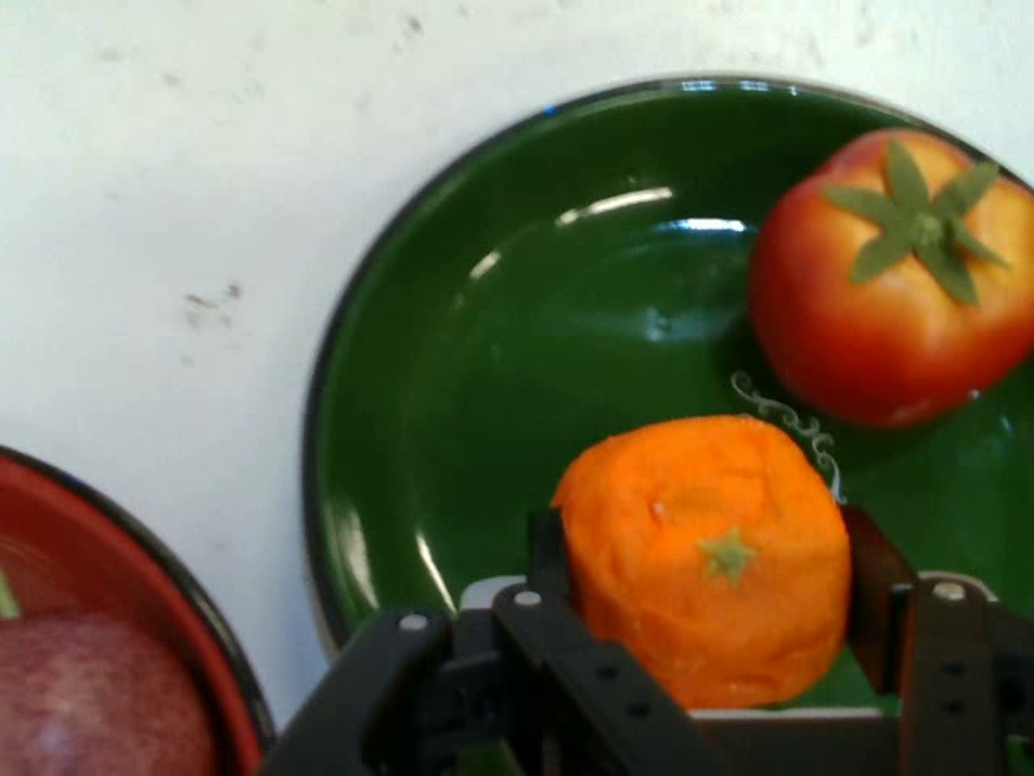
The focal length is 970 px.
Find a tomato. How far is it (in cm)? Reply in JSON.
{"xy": [892, 290], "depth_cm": 23.0}
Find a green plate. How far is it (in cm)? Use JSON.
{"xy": [546, 306], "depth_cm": 29.6}
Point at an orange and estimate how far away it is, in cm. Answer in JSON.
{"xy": [708, 550], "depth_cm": 15.9}
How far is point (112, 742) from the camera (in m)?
0.20
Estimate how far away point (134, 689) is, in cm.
21.3
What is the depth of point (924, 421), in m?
0.28
